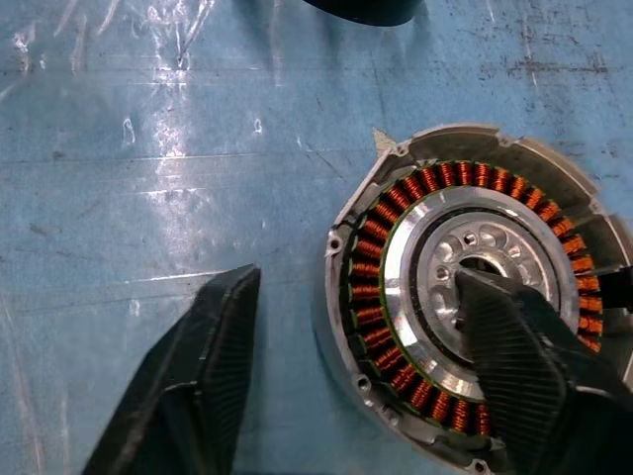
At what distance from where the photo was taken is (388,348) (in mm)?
98

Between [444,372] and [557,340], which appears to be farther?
[444,372]

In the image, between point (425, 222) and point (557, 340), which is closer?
point (557, 340)

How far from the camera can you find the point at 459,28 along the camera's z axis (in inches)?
6.66

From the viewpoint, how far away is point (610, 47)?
187 millimetres

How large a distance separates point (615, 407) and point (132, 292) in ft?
0.361

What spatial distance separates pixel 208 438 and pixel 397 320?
53 mm

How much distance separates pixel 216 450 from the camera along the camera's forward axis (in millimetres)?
68

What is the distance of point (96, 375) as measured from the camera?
0.103 metres

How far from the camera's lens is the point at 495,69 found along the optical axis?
0.167 meters

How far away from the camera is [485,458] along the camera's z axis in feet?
0.308

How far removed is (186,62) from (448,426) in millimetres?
138

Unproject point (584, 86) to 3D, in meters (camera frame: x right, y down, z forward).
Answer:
(0.123, -0.070, 0.176)

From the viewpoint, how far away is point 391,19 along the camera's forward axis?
0.136 meters

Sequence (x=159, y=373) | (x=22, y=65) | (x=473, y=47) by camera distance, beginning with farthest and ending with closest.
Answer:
1. (x=473, y=47)
2. (x=22, y=65)
3. (x=159, y=373)

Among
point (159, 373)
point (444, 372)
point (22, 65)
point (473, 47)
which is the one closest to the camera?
point (159, 373)

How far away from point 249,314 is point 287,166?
5.8cm

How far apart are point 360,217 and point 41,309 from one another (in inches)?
3.51

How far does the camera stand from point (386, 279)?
0.101 meters

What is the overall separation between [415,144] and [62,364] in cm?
11.3

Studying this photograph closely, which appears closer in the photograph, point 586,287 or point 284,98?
point 586,287

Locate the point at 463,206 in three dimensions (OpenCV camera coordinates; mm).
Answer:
(42, -9, 110)

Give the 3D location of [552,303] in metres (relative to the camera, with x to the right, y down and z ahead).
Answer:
(0.065, 0.017, 0.106)
